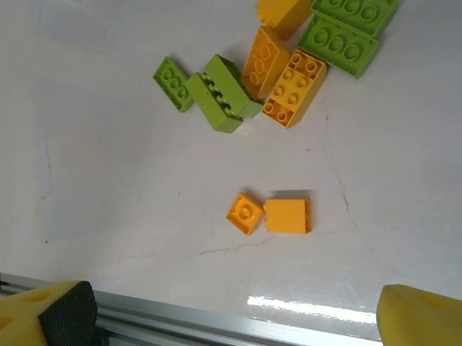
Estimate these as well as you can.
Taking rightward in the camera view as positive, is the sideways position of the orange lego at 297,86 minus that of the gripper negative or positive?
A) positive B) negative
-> A) positive
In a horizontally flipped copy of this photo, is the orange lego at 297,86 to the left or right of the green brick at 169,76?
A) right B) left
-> B) left
